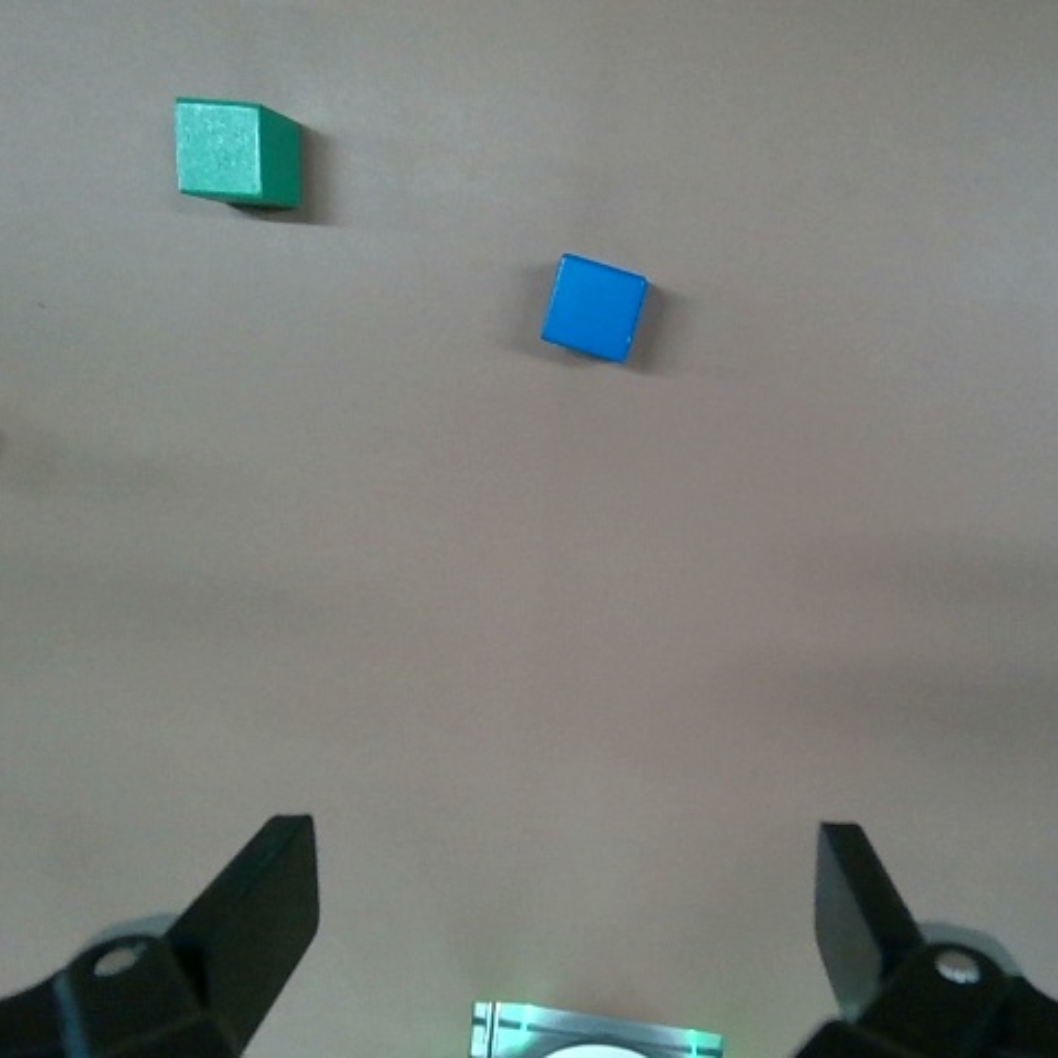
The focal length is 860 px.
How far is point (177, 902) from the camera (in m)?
0.65
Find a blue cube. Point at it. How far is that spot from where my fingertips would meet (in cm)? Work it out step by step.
Where the fingertips would meet: pixel (575, 843), depth ≈ 16.4 cm
Blue cube: pixel (594, 309), depth ≈ 48.2 cm
Ahead = object depth - fingertip depth = 48.2 - 16.4 = 31.8 cm
Right of the fingertips ≈ -1.0 cm
Down from the fingertips ≈ -18.5 cm
Distance = √(ahead² + right² + down²) = √(31.8² + (-1.0)² + (-18.5)²) = 36.8 cm
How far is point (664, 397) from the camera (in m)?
0.54
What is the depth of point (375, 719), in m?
0.60
